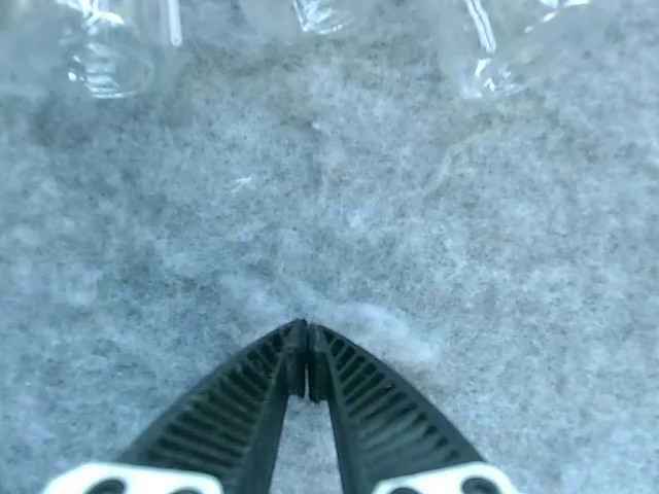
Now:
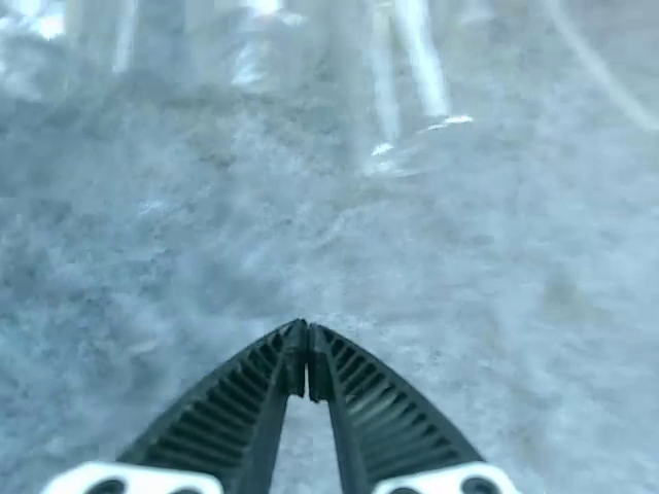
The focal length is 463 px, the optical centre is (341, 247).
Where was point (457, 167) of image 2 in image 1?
[583, 66]
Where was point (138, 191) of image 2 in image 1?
[227, 169]
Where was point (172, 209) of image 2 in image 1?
[263, 181]
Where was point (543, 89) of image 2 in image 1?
out of view
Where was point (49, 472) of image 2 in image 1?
hidden
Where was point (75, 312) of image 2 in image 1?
[191, 300]
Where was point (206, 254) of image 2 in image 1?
[306, 223]
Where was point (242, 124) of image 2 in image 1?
[316, 74]
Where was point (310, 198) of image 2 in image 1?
[408, 139]
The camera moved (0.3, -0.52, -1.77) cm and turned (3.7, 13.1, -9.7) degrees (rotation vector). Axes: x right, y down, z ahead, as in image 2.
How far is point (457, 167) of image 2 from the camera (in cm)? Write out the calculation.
In image 1: (583, 66)
Lens distortion: small
With the camera's turn undone = (583, 66) rotated by (-3.7, -13.1, 9.7) degrees = (479, 144)
Disparity in y = 144 - 167 = -23 px
Pixels from centre = 144 - 247 = -103 px
Depth = (focal length * move down - pixels from centre * move ahead) / disparity = (463 * (-0.52) - (-103) * (-1.77)) / (-23) = (-240.76 - 182.31) / (-23) = -423.07 / (-23) = 18.4 cm
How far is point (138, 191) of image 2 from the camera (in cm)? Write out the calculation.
In image 1: (227, 169)
Lens distortion: small
With the camera's turn undone = (227, 169) rotated by (-3.7, -13.1, 9.7) degrees = (122, 165)
Disparity in y = 165 - 191 = -26 px
Pixels from centre = 165 - 247 = -82 px
Depth = (focal length * move down - pixels from centre * move ahead) / disparity = (463 * (-0.52) - (-82) * (-1.77)) / (-26) = (-240.76 - 145.14) / (-26) = -385.9 / (-26) = 14.8 cm
